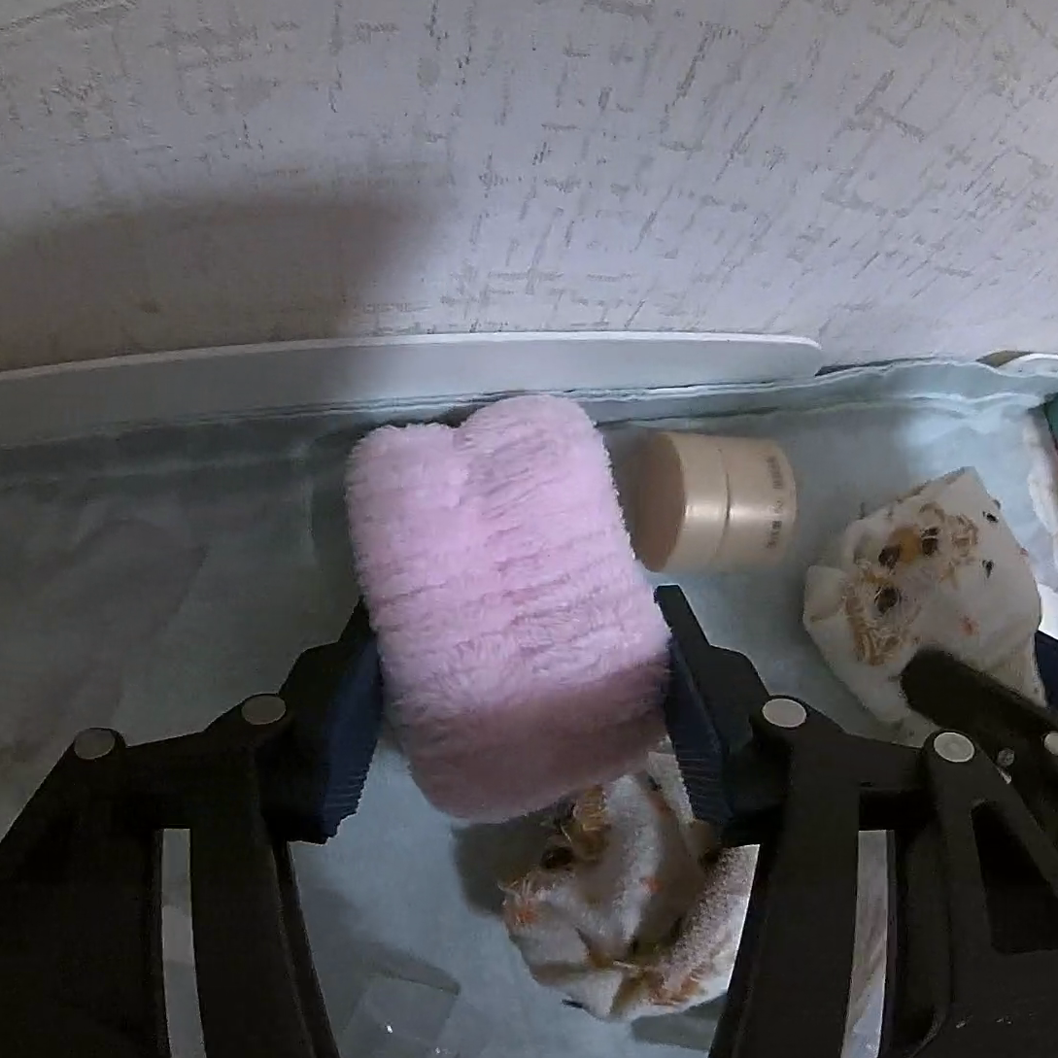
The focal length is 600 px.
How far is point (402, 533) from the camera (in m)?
0.102
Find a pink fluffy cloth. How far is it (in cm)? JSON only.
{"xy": [500, 600], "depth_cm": 9.9}
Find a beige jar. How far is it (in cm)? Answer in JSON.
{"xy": [713, 503], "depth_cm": 13.1}
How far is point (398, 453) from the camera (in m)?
0.109
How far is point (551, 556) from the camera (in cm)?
10.2
